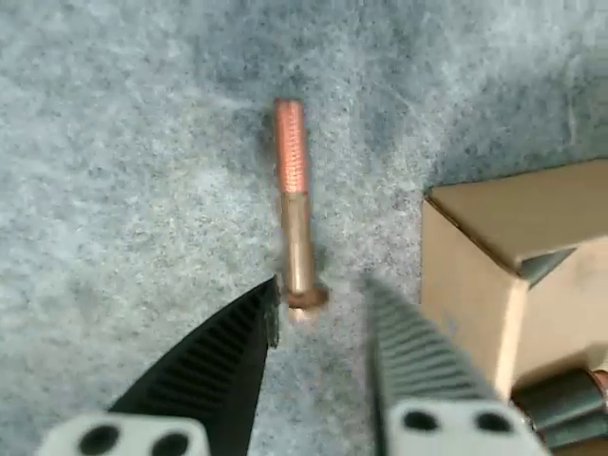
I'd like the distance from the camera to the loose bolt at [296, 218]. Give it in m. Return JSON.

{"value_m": 0.149}

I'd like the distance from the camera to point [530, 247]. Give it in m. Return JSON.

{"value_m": 0.114}

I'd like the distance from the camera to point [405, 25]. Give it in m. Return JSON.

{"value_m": 0.130}

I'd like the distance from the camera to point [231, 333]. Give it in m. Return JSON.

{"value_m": 0.107}

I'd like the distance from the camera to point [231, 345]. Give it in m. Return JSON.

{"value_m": 0.104}

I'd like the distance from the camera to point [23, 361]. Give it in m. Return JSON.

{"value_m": 0.158}

